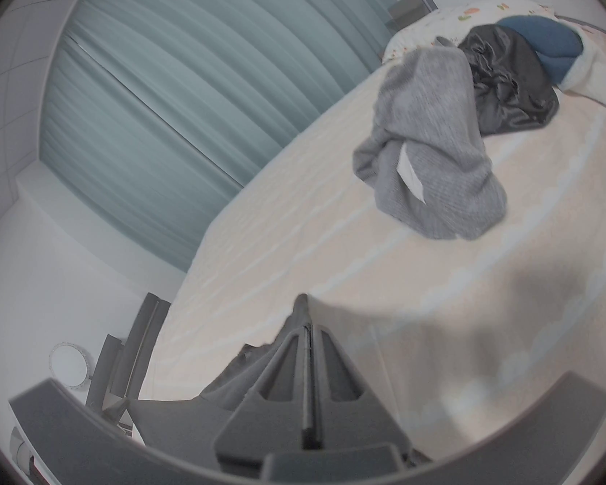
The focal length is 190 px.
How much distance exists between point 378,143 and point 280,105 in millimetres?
1063

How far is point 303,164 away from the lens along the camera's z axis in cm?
54.9

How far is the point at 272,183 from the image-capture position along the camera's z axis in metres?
0.677

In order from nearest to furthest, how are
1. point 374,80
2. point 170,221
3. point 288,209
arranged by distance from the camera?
point 288,209, point 374,80, point 170,221

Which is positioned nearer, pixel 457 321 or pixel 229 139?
pixel 457 321

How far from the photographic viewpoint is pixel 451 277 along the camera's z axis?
0.424ft

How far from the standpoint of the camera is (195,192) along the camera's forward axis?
140.5cm

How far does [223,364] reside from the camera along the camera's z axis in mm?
276

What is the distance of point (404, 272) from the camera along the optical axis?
0.163 m

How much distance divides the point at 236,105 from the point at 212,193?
72.0 cm

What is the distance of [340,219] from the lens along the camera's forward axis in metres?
0.275

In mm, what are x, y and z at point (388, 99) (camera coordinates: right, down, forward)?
(94, -154, 161)

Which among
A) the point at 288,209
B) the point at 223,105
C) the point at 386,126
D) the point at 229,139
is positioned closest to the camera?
the point at 386,126

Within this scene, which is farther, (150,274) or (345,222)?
(150,274)

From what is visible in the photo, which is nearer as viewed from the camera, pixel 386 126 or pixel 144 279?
pixel 386 126

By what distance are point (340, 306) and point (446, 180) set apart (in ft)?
0.509

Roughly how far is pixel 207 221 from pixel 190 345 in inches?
56.48

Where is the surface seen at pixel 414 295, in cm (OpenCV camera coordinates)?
(9.6, 4.7, 14.6)

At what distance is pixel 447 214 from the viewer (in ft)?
0.418

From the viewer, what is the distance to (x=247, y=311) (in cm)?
31.6

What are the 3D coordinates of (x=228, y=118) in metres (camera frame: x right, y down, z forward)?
(-0.483, -0.790, 1.019)

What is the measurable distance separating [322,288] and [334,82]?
1232 mm

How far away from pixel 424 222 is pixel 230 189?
147.0cm
